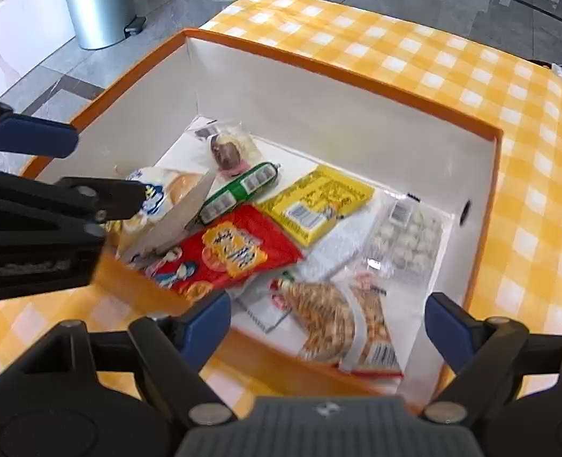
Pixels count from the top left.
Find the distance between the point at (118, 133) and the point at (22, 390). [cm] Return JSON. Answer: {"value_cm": 28.9}
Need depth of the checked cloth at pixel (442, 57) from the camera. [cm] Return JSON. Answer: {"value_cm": 48.7}
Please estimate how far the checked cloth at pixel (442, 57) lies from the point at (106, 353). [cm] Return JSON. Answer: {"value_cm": 54.9}
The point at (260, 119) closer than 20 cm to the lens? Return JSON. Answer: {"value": false}
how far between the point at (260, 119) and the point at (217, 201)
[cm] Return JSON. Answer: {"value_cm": 9.9}
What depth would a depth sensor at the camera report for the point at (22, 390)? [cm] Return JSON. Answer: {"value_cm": 5.9}
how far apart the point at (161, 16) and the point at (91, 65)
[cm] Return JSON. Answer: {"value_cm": 34.8}
